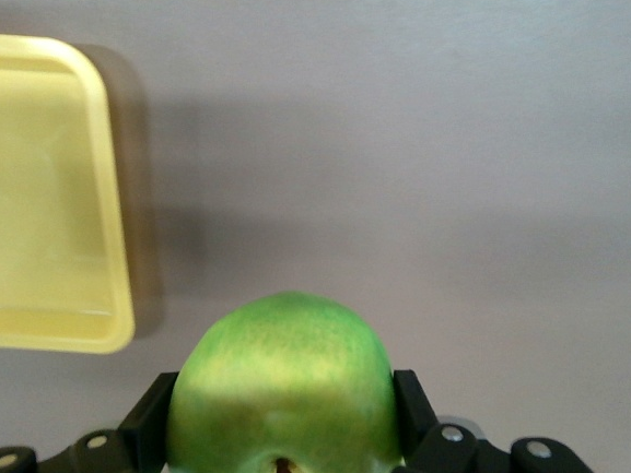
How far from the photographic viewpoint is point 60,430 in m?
0.466

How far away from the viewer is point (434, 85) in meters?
0.313

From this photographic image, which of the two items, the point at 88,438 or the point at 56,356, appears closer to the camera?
the point at 88,438

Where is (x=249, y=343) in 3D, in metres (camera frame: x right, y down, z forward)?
(-0.021, 0.034, 0.136)

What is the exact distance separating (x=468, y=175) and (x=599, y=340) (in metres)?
0.214

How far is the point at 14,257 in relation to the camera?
0.376 m

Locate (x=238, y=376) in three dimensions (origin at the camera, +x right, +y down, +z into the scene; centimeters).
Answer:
(-2.3, 4.2, 12.8)

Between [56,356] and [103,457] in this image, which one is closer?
[103,457]

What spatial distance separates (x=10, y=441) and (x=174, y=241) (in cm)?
33.1

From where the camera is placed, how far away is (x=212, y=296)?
1.280 feet

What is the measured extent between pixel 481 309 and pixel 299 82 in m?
0.256

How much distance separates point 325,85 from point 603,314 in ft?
1.061

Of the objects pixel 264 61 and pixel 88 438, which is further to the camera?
pixel 264 61

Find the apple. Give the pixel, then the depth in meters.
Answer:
(283, 391), 0.124 meters

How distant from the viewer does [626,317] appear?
0.386m

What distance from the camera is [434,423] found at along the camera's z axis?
0.116 metres

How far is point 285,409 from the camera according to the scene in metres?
0.123

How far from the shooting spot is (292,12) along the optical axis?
0.973 ft
